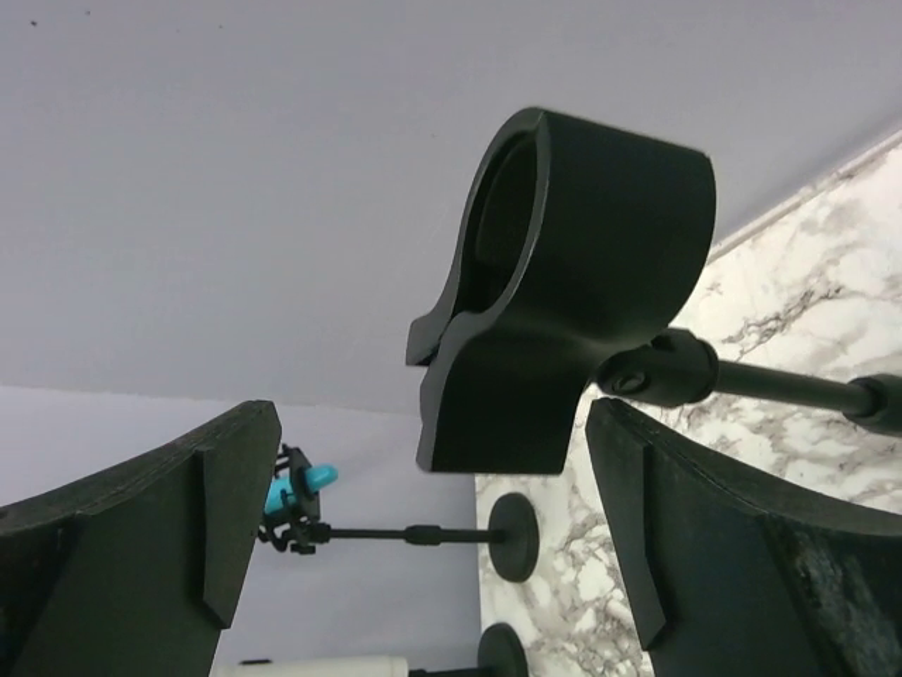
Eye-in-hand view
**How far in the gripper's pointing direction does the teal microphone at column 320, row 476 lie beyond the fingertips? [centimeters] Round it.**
17 centimeters.

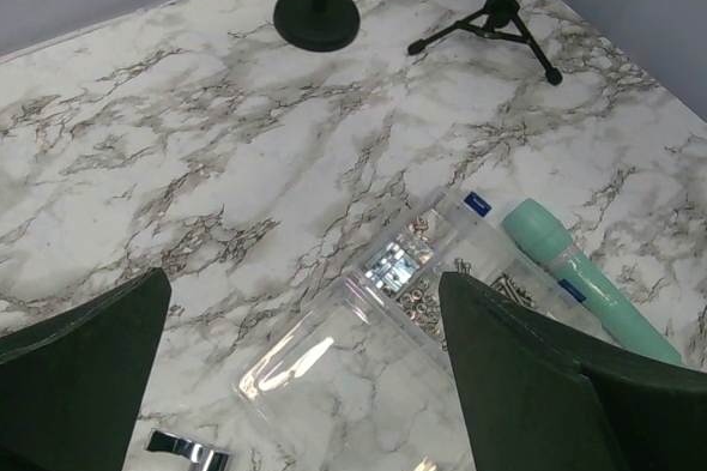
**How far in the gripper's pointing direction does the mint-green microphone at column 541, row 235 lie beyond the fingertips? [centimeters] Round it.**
21 centimeters.

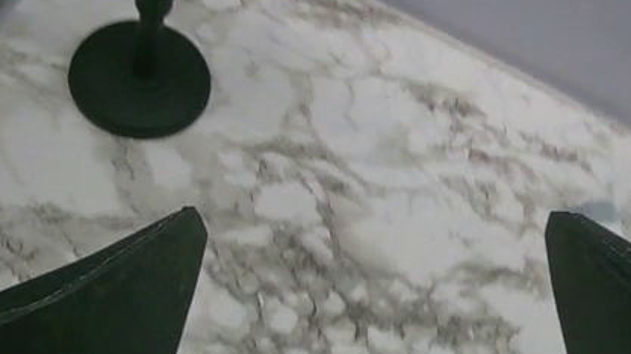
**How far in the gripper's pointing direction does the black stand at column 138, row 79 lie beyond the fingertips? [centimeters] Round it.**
28 centimeters.

